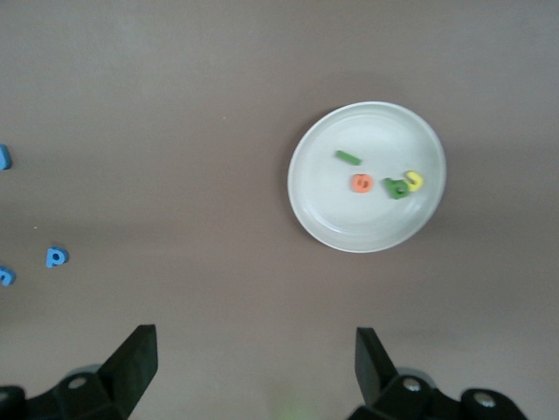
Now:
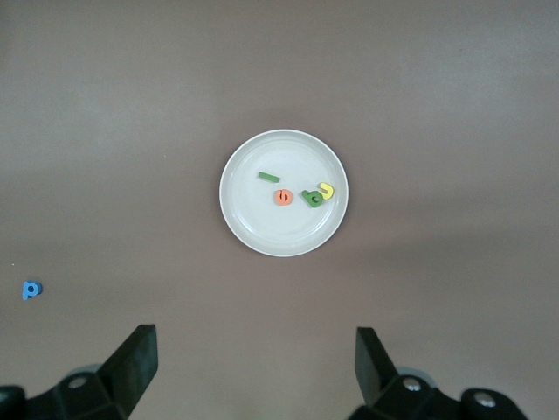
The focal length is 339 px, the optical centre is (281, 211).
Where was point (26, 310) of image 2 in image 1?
[50, 278]
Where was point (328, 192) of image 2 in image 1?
[416, 183]
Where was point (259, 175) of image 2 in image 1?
[337, 154]
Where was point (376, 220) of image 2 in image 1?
[463, 219]
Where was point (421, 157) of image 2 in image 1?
[533, 152]
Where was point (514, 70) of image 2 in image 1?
out of view
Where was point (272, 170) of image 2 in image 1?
[353, 149]
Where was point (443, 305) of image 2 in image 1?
[514, 318]
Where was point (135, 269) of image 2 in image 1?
[176, 246]
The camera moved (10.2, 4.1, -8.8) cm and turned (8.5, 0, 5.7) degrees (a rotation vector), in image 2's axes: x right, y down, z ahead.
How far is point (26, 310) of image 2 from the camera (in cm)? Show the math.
Match in image 1: (50, 278)
Lens distortion: small
Corrected for the turn = (50, 278) rotated by (-8.5, 0, -5.7) degrees = (50, 356)
Parallax in y = 356 − 310 = 46 px
Pixels from centre = 356 − 211 = 145 px
Depth = (focal length × move down − pixels from centre × move ahead) / parallax = (339 × 4.1 − 145 × (-8.8)) / 46 = (1389.9 − (-1276)) / 46 = 2665.9 / 46 = 58.0 cm
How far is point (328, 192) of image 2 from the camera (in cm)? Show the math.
Match in image 1: (416, 183)
Lens distortion: small
Corrected for the turn = (416, 183) rotated by (-8.5, 0, -5.7) degrees = (415, 220)
Parallax in x = 415 − 328 = 87 px
Pixels from centre = 415 − 281 = 134 px
Depth = (focal length × move right − pixels from centre × move ahead) / parallax = (339 × 10.2 − 134 × (-8.8)) / 87 = (3457.8 − (-1179.2)) / 87 = 4637 / 87 = 53.3 cm
